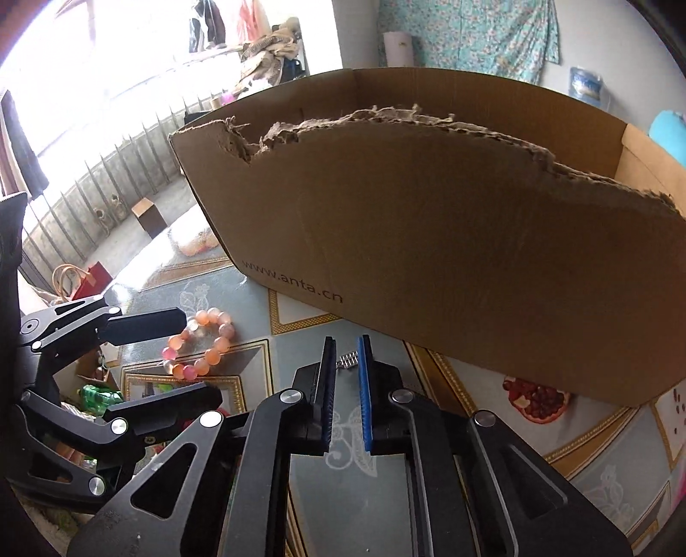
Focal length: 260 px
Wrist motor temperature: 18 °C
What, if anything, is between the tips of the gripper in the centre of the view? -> A small metal spring
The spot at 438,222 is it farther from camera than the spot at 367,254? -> no
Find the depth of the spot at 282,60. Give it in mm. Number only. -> 1352
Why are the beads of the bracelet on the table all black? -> The bracelet's beads are not black; they are shades of pink and orange.
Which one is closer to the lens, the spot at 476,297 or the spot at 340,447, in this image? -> spot at 476,297
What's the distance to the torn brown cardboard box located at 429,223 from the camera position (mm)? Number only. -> 67
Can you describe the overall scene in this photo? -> A gripper with dark jaws reaches over a surface with a decorative tile-like pattern, where a large cardboard container with a ragged edge and a beaded bracelet sit. Behind it, a bright railed area with hanging clothes is on the left, and a floral cloth hangs against a pale wall at the back.
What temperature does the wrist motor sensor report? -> The wrist motor sensor reports 18 °C.
